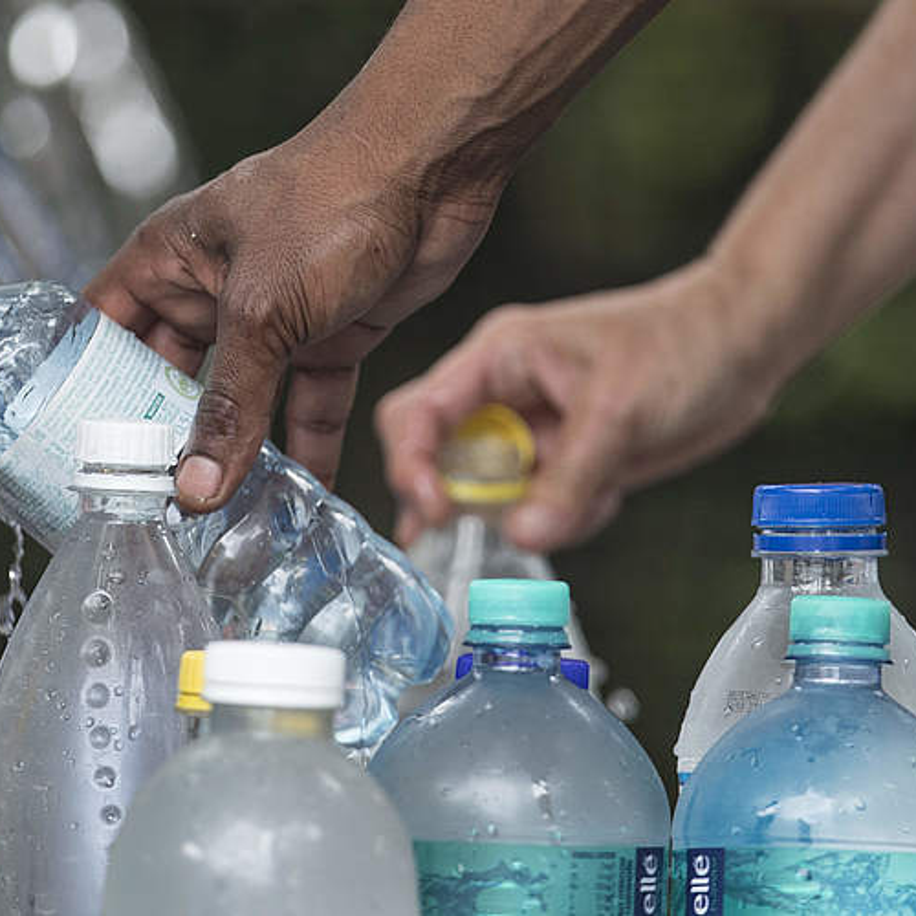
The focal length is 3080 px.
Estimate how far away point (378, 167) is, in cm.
97.8
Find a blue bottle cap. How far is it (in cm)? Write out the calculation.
Position in the image: (817, 519)
Edge pixels: (752, 519), (889, 519)
Size in pixels = 889 - 752 = 137 px
Physical size ~ 4.0 cm
Distance = focal length * physical size / size in pixels = 3080 * 4.0 / 137 = 89.9 cm
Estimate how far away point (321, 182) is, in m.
0.97
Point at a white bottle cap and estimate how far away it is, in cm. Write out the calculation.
Position in the image: (273, 675)
Edge pixels: (206, 671), (341, 680)
Size in pixels = sqrt((341 - 206)**2 + (680 - 671)**2) = 135 px
Physical size ~ 3.2 cm
Distance = focal length * physical size / size in pixels = 3080 * 3.2 / 135 = 73.0 cm
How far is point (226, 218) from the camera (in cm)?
98.1
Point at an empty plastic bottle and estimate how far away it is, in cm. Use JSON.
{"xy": [233, 550], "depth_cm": 102.6}
